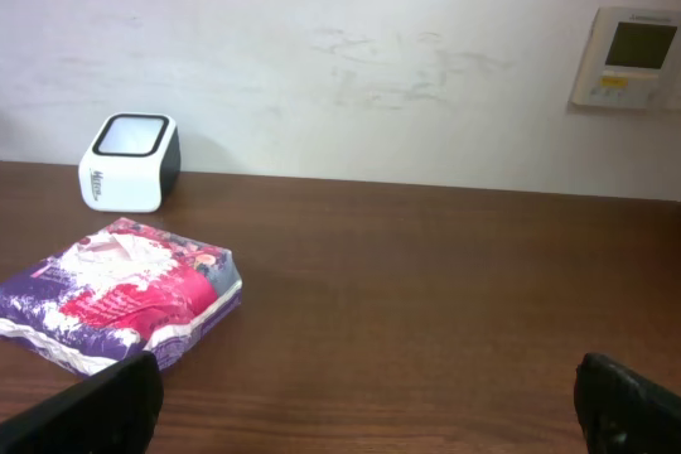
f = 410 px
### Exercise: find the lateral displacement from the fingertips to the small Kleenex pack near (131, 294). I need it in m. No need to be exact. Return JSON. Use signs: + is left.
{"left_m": 0.16}

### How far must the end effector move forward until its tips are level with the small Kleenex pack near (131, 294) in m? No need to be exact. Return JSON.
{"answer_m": 0.16}

